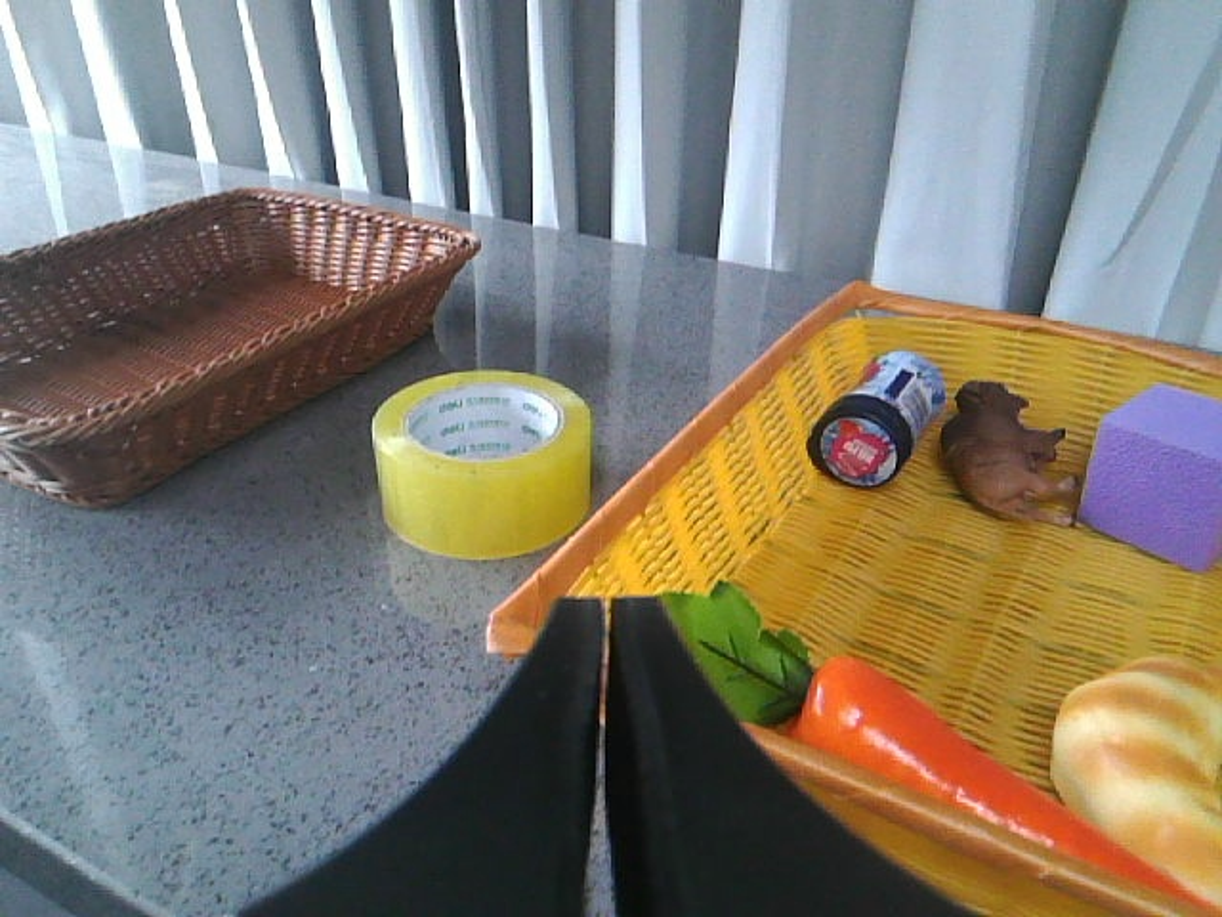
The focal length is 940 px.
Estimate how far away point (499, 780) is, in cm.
7.4
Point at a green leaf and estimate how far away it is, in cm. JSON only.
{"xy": [757, 667], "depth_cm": 33.4}
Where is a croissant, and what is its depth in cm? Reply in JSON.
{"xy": [1138, 730], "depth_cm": 31.2}
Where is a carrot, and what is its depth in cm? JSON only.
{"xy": [860, 715], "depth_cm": 30.7}
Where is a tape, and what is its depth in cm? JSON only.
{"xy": [485, 463], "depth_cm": 44.5}
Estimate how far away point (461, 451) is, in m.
0.517
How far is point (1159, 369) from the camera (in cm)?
52.0
